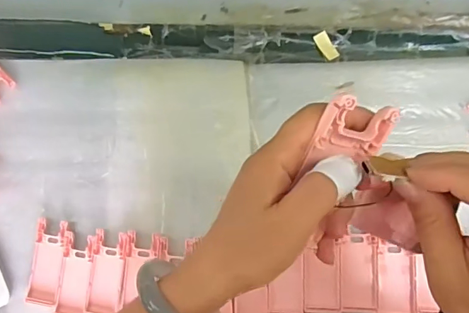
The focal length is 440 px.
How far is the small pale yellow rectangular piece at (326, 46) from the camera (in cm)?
51.2
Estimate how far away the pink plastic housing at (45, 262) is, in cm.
53.9
